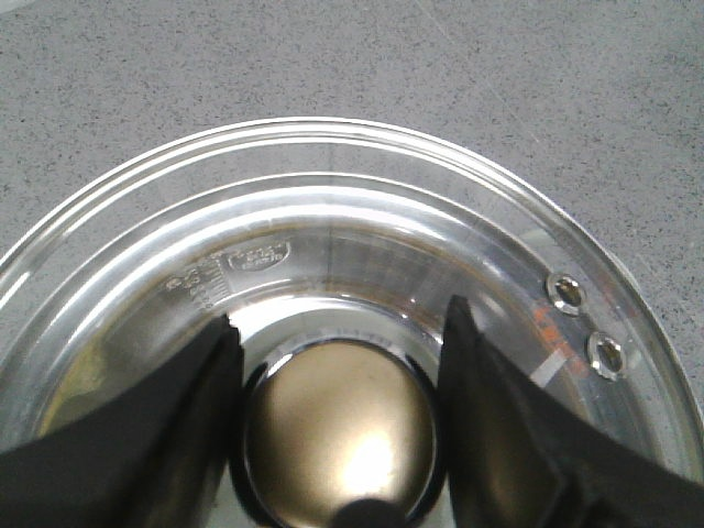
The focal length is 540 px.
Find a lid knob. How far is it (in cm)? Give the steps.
Pixel: (339, 435)
Endpoints: (244, 434), (437, 434)
Span in the image = 437 - 244 = 193 px
Physical span ≈ 3.7 cm
Distance = focal length * physical span / span in the image = 540 * 3.7 / 193 = 10.4 cm
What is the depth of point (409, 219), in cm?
18.1
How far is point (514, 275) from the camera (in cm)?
17.7
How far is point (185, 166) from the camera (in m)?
0.18
